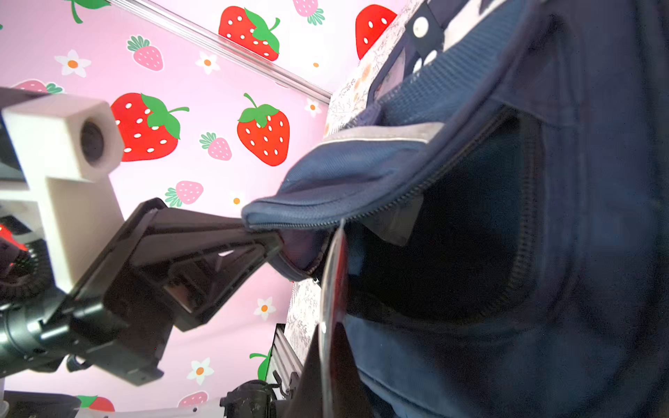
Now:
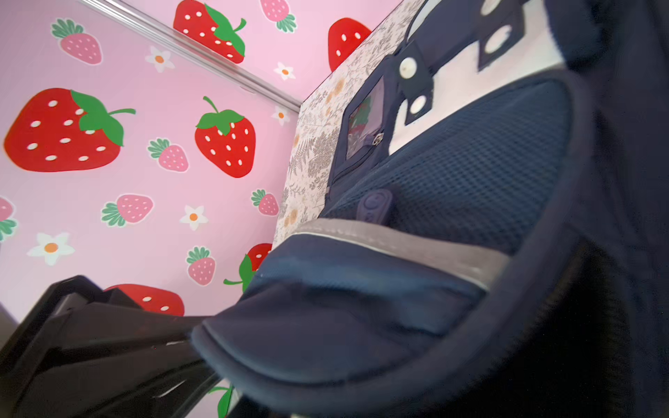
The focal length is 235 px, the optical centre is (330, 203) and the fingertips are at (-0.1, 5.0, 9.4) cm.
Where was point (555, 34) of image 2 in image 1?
out of view
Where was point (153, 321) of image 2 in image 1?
[210, 218]
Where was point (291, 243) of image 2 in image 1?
[311, 152]
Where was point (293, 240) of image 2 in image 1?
[312, 151]
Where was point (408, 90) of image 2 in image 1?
[422, 49]
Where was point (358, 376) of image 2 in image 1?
[351, 194]
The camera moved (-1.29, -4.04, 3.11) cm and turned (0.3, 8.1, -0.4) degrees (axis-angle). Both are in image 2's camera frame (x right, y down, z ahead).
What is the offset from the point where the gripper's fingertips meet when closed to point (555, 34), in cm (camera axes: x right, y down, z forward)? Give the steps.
In image 1: out of view, so can't triangulate
Depth by eye ≈ 11.3 cm
Right of the camera ≈ 10.8 cm
Down from the camera ≈ -7.6 cm
From the fingertips = (right, down, depth) - fingertips = (10.8, -7.6, 11.3) - (-0.1, 5.0, 9.4) = (10.9, -12.6, 1.9) cm
Between the fingers? no
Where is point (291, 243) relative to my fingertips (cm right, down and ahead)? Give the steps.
In image 1: (311, 152)
Lens distortion: small
With the camera's turn undone = (311, 152) rotated by (-0.3, -8.1, 0.4) degrees = (277, 152)
Parallax in y = 152 - 243 = -91 px
Pixels from centre = 152 - 203 = -51 px
Depth = (focal length * move down - pixels from centre * move ahead) / parallax = (235 * (-4.04) - (-51) * 3.11) / (-91) = (-949.4 - (-158.61)) / (-91) = -790.79 / (-91) = 8.7 cm
Right of the camera = (x - centre x) * depth / focal length = (291 - 330) * 8.7 / 235 = -1.4 cm
Down from the camera = (y - centre y) * depth / focal length = (243 - 203) * 8.7 / 235 = 1.5 cm
From the fingertips = (right, down, depth) - fingertips = (-1.4, 1.5, 8.7) - (-0.1, 5.0, 9.4) = (-1.3, -3.5, -0.7) cm
Between the fingers? no
